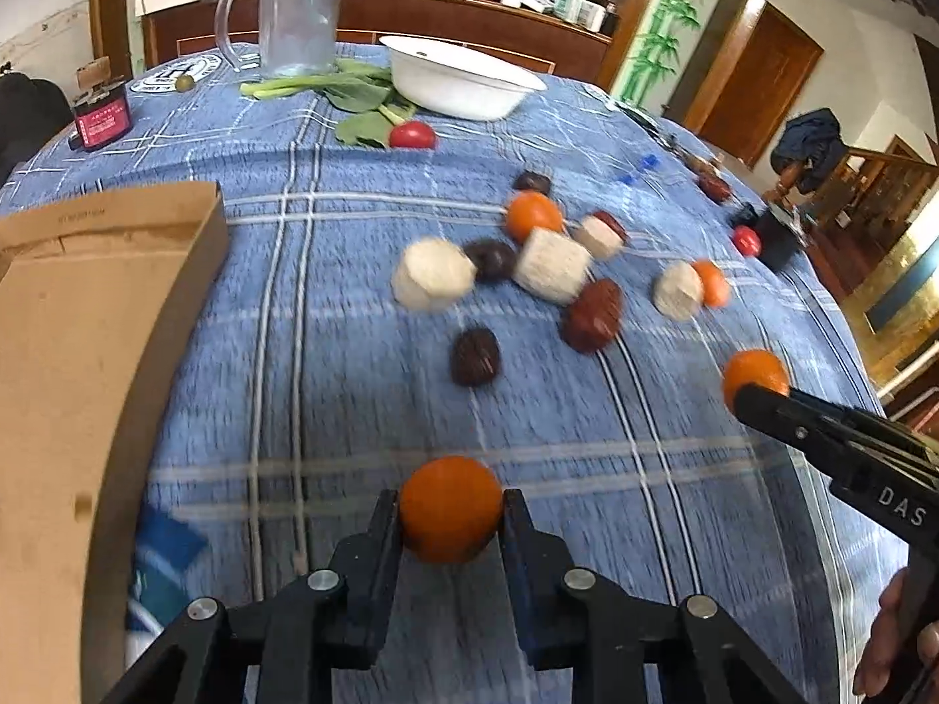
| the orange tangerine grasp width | 0.029 meters. |
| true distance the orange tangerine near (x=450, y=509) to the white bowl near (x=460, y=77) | 0.309 meters. |
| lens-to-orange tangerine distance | 0.104 meters. |
